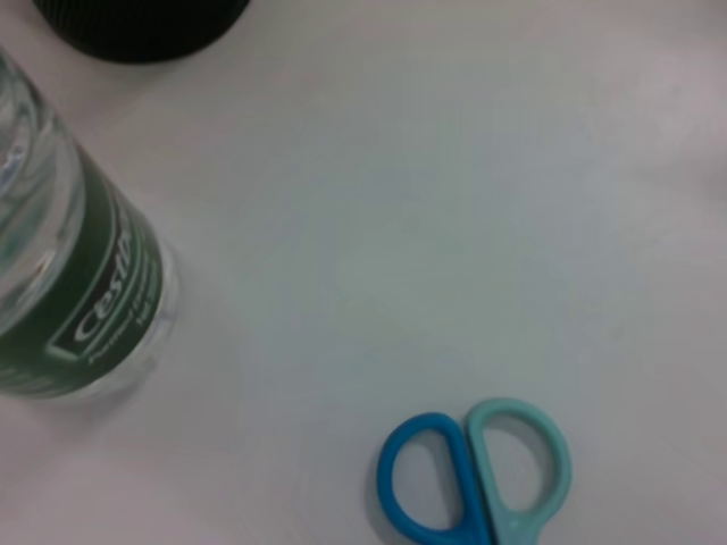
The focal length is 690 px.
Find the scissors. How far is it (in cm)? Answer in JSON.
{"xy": [489, 522], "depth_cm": 18.9}
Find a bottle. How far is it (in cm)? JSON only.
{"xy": [89, 284], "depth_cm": 14.3}
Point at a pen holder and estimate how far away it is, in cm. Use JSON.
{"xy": [125, 31], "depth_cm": 21.9}
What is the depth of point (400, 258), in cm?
21.5
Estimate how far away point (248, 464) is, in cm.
19.9
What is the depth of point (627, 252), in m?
0.214
